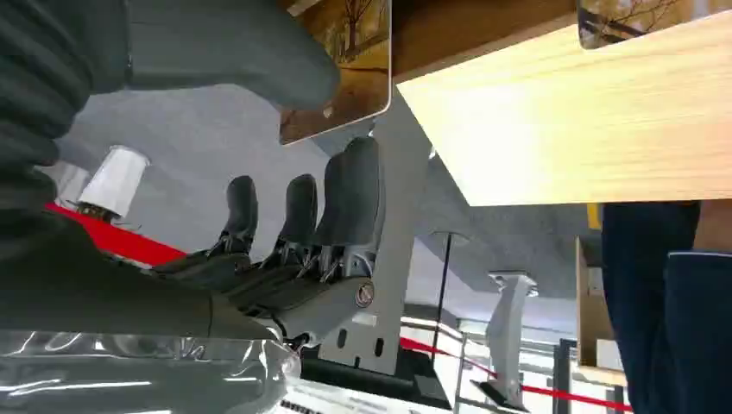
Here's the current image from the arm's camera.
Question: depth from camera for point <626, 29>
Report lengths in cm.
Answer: Looks like 6.9 centimeters.

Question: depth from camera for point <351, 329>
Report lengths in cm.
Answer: Looks like 96.6 centimeters.

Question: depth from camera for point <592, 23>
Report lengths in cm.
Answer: Looks like 7.2 centimeters.

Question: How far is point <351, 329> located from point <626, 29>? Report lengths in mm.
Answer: Around 964 millimeters, point to point.

